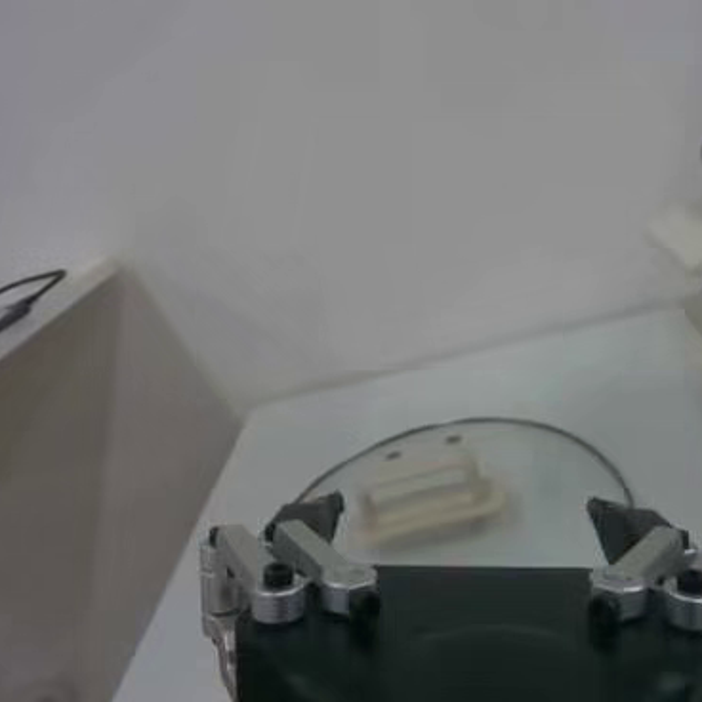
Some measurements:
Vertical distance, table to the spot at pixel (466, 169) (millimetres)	190
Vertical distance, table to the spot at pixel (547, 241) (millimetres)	99
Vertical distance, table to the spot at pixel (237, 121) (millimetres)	288
